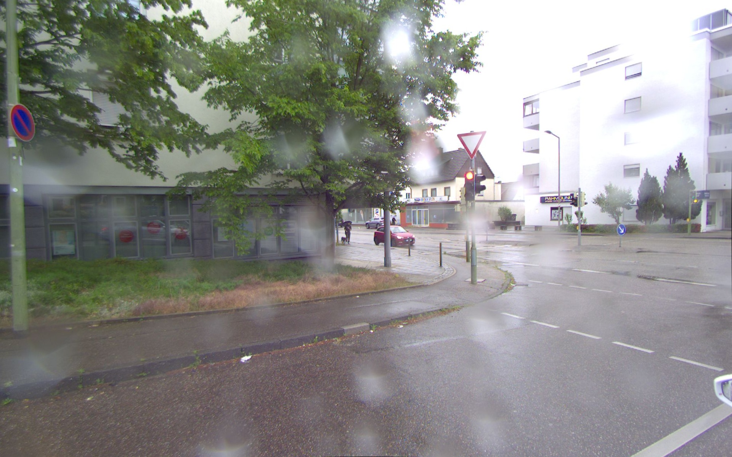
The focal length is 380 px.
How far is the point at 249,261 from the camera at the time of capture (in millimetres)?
10802

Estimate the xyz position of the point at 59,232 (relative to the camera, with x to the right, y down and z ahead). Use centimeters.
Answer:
(-794, 4, 963)

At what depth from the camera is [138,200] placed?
10.5m

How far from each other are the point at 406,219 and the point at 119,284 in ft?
166

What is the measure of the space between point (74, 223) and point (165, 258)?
94.7 inches

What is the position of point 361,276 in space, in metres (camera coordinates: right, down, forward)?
(-0.17, 1.07, 9.24)

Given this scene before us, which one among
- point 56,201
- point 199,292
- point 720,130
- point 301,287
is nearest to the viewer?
point 199,292

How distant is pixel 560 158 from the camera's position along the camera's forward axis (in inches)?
1604

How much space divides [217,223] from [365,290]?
3341 mm

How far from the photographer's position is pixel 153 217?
1077cm

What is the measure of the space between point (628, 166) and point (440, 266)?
3134 cm

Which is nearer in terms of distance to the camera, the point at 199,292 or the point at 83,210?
the point at 199,292

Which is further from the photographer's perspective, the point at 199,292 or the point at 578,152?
the point at 578,152

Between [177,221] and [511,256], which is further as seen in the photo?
[511,256]

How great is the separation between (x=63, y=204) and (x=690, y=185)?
38.5 meters

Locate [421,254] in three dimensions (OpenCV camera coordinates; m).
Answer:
(2.66, 1.13, 18.95)

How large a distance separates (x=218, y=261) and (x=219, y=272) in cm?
137

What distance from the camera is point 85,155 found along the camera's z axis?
9.66 m

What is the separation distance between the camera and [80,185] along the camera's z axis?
9656 millimetres

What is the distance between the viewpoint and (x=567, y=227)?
33164 mm

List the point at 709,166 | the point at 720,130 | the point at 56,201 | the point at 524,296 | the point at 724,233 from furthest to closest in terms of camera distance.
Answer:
the point at 720,130 > the point at 709,166 > the point at 724,233 > the point at 56,201 > the point at 524,296

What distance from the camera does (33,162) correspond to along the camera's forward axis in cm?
914

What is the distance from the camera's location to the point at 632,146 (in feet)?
107
